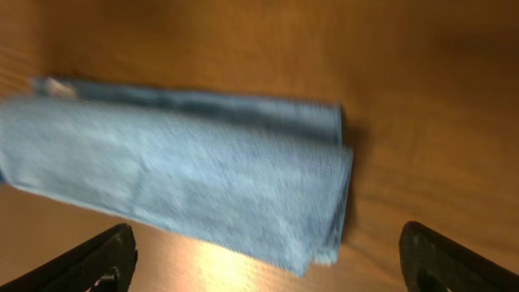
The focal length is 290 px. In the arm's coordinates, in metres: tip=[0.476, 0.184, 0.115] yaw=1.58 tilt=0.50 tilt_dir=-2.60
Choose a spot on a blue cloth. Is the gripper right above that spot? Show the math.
Blue cloth: at (219, 167)
Spot straight below the gripper: (301, 195)
Gap right in the picture ≈ -0.057 m
Gap up in the picture ≈ 0.016 m
Picture right, in the arm's axes = (cos(yaw), sin(yaw)) = (cos(1.58), sin(1.58)) = (-0.009, 1.000)
Picture up, in the arm's axes = (-sin(yaw), cos(yaw)) = (-1.000, -0.009)
Move = gap right × picture right + gap up × picture up = -0.057 × (-0.009, 1.000) + 0.016 × (-1.000, -0.009) = (-0.015, -0.057) m
New position = tip + move = (0.476, 0.184) + (-0.015, -0.057) = (0.461, 0.127) m
Length of the move = √((-0.015)² + (-0.057)²) = 0.059 m
Lined up (within 0.02 m)? 0.059 ≥ 0.02, so no
